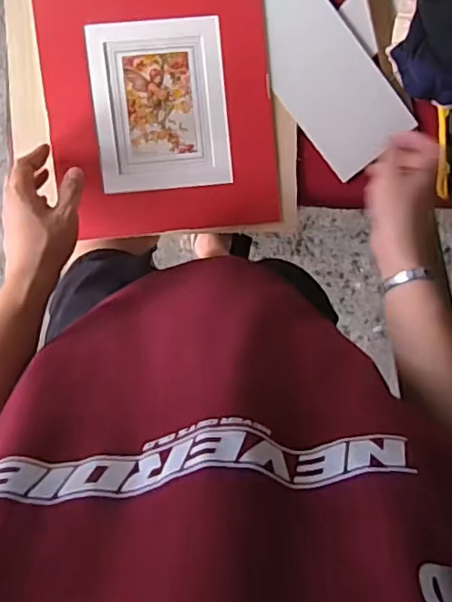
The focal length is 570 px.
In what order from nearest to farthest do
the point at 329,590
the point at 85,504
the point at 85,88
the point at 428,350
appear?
the point at 329,590, the point at 85,504, the point at 428,350, the point at 85,88

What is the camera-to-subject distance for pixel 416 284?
489 millimetres

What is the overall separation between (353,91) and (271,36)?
111mm

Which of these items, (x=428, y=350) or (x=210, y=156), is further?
(x=210, y=156)

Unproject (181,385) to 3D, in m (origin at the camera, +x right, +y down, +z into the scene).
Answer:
(-0.028, 0.052, 0.392)

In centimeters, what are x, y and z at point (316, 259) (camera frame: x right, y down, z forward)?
(23.0, -11.3, 143.7)

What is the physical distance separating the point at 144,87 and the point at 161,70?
0.027m

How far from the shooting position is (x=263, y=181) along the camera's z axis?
64.2cm

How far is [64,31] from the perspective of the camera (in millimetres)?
573

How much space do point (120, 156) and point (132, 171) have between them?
0.022 meters

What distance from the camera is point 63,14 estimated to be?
56.7 cm

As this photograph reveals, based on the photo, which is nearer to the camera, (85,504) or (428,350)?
(85,504)

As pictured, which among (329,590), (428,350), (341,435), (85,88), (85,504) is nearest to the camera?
(329,590)

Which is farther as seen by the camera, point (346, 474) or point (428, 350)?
point (428, 350)

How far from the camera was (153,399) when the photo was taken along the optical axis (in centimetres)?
38.3

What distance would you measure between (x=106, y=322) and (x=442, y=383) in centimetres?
28.5

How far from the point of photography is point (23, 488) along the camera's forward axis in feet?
1.049

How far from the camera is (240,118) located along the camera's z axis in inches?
24.24

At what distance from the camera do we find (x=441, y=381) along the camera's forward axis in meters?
0.476

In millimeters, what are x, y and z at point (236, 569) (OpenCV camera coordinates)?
(5, 107, 260)

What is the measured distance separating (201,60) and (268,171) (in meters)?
0.145

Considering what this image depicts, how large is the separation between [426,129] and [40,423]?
20.25 inches

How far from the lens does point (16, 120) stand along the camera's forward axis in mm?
608
